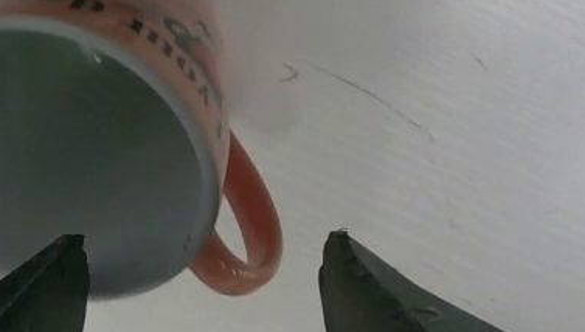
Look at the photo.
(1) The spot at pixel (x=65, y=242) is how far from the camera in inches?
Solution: ~5.1 inches
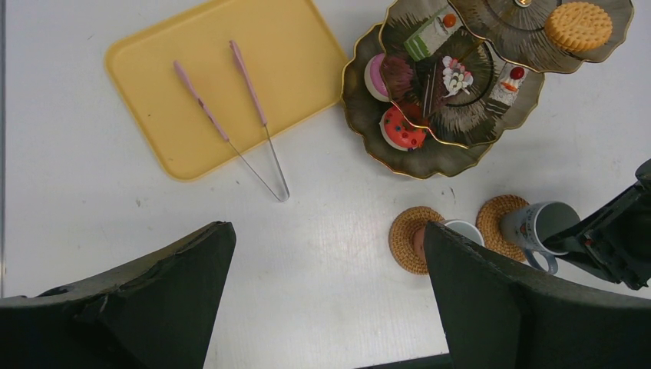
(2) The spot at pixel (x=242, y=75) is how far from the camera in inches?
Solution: ~18.9 inches
